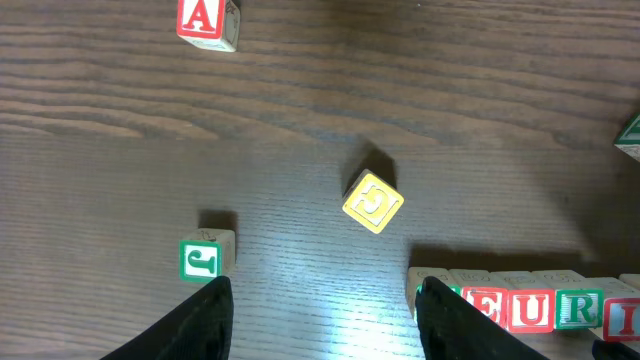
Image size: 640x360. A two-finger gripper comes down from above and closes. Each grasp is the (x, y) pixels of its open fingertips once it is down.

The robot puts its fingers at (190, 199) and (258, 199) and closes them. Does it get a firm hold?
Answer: No

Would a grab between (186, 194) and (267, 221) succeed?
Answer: No

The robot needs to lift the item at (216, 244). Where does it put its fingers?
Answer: [[167, 247], [260, 251]]

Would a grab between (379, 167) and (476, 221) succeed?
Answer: No

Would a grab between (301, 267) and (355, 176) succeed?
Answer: No

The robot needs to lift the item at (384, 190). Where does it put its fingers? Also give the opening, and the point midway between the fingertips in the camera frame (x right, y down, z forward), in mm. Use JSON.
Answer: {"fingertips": [[339, 175], [400, 218]], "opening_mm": 54, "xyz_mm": [35, 12, 234]}

